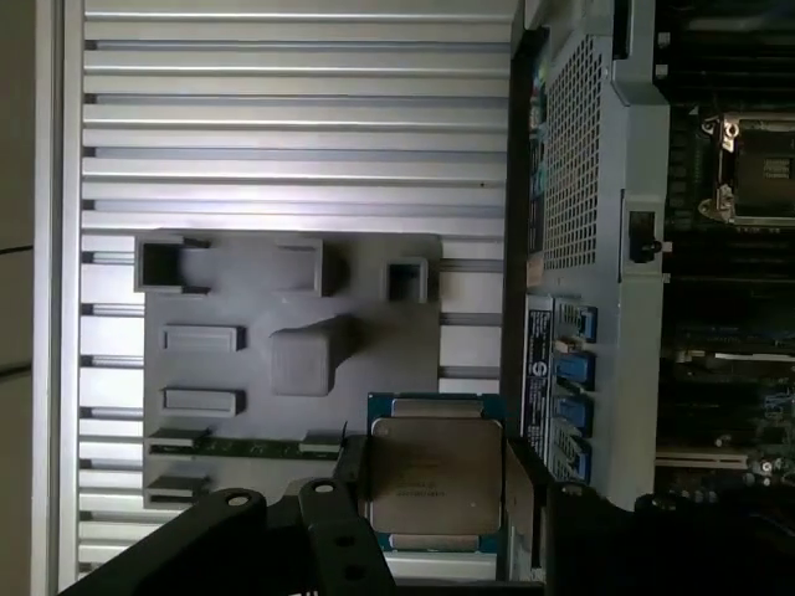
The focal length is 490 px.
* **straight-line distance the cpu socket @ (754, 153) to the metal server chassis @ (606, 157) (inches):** 8.0
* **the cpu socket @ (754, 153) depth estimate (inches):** 13.0
